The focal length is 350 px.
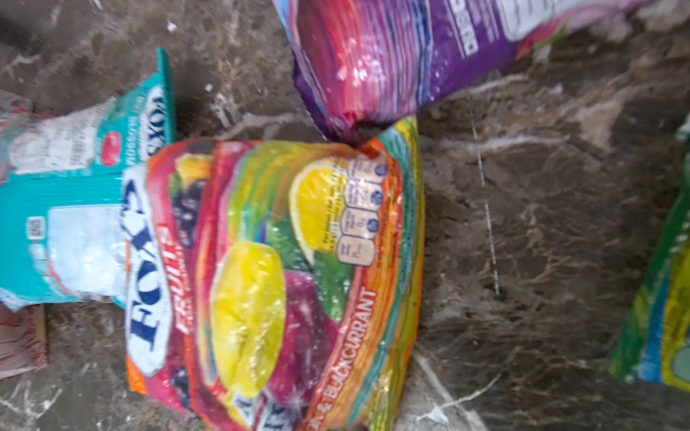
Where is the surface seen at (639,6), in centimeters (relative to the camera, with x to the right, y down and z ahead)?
(9.4, -6.1, 11.7)

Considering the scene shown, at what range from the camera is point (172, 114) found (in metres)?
0.195

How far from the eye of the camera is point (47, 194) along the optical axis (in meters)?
0.198

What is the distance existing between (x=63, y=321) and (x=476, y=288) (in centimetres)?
28.8

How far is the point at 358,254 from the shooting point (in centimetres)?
11.0

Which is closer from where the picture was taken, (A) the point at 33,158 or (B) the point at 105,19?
(A) the point at 33,158

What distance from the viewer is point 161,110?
0.649 feet

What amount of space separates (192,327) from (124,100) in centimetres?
14.7

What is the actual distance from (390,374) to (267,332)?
45 millimetres

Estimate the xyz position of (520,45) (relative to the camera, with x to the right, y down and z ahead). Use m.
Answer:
(0.056, -0.050, 0.116)

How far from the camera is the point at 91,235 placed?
19.0 cm

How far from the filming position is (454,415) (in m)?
0.123

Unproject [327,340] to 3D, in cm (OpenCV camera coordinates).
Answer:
(-0.6, 3.9, 11.2)

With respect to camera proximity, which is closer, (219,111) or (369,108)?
(369,108)

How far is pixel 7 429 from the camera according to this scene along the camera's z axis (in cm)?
27.4

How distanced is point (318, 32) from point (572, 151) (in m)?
0.093

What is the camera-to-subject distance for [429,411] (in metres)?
0.127

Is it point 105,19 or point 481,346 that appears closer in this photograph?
point 481,346

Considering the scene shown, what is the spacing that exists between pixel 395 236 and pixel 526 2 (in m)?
0.074

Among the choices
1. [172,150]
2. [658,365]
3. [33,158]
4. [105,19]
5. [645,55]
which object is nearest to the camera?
[658,365]

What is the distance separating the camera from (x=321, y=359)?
0.369 ft

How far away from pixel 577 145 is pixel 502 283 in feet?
0.162

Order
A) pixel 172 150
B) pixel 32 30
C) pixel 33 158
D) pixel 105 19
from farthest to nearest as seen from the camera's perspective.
pixel 32 30, pixel 105 19, pixel 33 158, pixel 172 150
